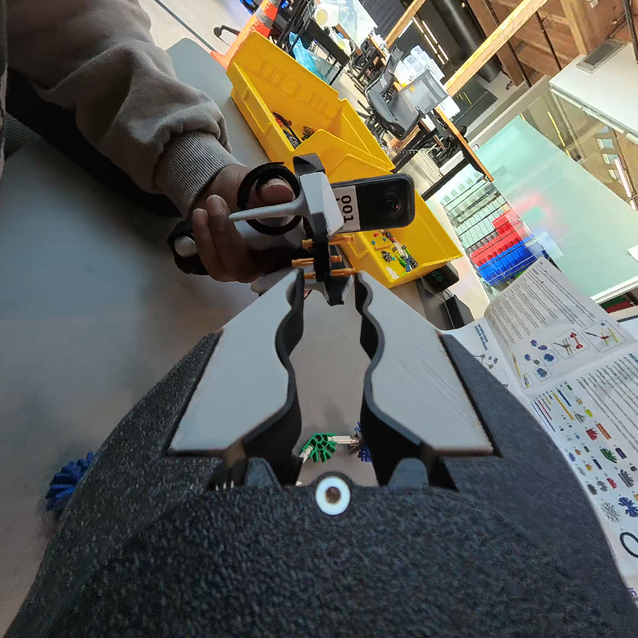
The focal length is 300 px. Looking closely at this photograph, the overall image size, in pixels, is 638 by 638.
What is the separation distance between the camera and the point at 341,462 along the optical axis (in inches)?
11.14

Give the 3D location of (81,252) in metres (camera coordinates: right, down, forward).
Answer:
(-0.174, -0.050, 0.225)

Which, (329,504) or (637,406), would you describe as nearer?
(329,504)

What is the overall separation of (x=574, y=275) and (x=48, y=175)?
4751 millimetres

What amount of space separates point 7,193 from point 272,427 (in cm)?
27.5

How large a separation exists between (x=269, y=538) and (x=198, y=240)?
20.2 cm

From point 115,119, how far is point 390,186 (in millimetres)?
221

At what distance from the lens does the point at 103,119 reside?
0.771ft

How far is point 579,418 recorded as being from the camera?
1.172ft

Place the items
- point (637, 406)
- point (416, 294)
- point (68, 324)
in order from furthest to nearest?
point (416, 294)
point (637, 406)
point (68, 324)

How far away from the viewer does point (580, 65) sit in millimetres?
4348

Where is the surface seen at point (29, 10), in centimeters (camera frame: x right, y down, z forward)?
(-19.6, -20.9, 20.1)

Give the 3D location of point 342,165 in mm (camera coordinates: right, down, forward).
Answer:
(38, -245, 460)

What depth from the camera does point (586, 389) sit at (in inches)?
14.14

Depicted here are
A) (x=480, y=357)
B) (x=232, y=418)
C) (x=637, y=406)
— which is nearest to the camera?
(x=232, y=418)

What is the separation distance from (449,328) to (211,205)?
586 mm

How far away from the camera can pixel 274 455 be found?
2.94 inches

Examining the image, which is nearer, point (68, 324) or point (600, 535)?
point (600, 535)

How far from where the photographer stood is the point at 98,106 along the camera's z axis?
229mm

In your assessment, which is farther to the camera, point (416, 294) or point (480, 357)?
point (416, 294)

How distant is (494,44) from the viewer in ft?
13.536

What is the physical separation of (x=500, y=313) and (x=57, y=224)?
0.583 metres

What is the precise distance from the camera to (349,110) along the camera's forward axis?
670 mm
